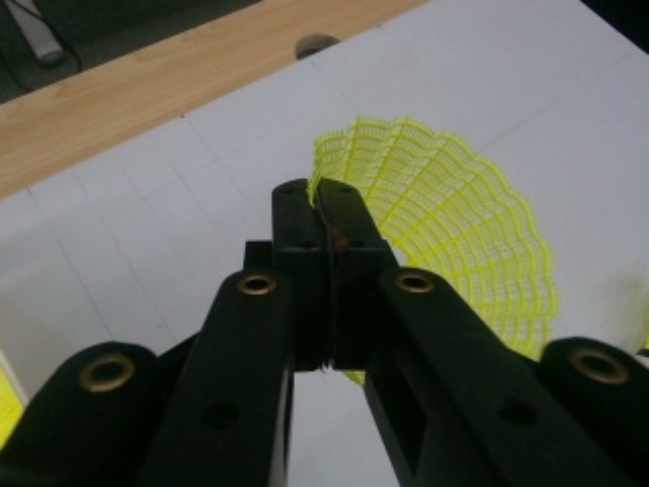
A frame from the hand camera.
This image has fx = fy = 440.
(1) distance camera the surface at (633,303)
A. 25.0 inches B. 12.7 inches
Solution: B. 12.7 inches
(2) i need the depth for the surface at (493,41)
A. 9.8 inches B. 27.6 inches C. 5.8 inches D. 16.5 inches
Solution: D. 16.5 inches
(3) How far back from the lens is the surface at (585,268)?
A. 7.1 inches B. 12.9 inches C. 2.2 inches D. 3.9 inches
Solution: B. 12.9 inches
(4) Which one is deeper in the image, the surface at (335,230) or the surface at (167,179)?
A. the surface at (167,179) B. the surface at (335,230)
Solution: A. the surface at (167,179)
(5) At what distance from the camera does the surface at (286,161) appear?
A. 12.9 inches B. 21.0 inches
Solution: A. 12.9 inches
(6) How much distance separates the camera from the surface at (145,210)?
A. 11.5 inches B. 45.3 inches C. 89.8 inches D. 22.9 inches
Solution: A. 11.5 inches
